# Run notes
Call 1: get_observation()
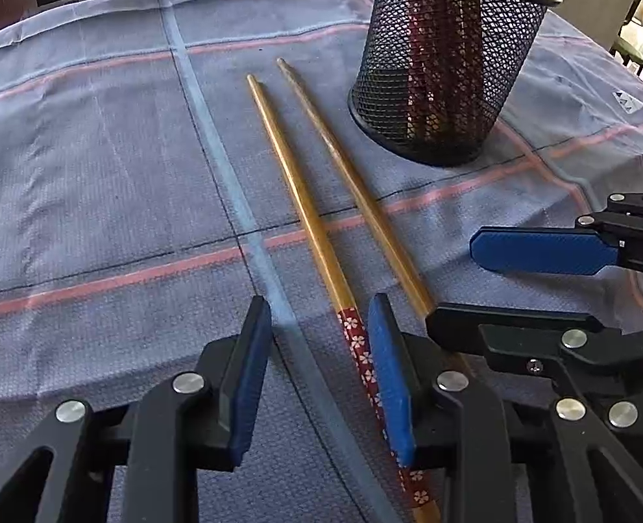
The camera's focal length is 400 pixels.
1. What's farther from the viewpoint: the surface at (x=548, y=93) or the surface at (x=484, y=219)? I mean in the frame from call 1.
The surface at (x=548, y=93)
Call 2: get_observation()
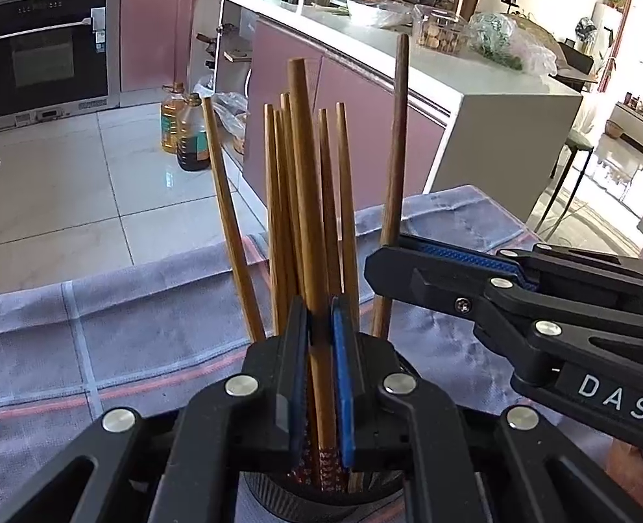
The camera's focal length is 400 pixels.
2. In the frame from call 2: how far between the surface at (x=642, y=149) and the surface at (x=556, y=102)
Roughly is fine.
395 cm
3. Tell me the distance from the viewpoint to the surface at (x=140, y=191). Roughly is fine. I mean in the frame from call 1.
15 cm
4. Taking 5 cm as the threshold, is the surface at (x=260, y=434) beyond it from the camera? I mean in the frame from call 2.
Yes
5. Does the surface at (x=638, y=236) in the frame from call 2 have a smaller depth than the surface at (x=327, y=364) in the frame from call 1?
No
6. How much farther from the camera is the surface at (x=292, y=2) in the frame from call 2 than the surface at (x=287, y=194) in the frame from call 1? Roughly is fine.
92 cm
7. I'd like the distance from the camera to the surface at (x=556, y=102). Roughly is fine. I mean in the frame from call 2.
82 cm
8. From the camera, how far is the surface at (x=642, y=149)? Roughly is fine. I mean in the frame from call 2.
327 cm
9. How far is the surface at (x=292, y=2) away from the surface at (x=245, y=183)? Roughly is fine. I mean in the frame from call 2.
72 cm
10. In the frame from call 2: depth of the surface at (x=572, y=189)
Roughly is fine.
258 cm
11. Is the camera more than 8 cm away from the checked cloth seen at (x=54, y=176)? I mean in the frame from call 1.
Yes
